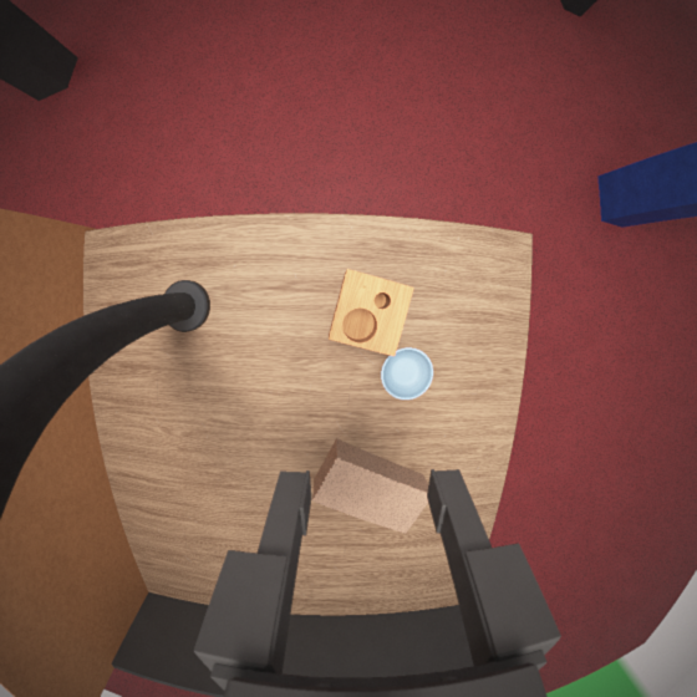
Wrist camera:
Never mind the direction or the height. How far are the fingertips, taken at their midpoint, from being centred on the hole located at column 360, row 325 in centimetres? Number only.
5.4
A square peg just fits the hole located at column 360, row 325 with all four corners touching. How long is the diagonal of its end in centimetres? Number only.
5.1
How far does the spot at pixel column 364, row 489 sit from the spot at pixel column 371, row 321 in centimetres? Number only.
28.0
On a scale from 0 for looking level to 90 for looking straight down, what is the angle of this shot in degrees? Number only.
80
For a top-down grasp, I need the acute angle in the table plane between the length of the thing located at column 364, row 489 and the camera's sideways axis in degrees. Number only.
27
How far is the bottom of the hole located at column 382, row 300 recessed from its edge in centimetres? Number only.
4.5
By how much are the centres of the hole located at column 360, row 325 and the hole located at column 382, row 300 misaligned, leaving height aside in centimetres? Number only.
4.9
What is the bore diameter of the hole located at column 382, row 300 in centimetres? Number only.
2.5
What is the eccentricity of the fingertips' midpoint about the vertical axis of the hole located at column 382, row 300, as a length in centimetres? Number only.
10.2
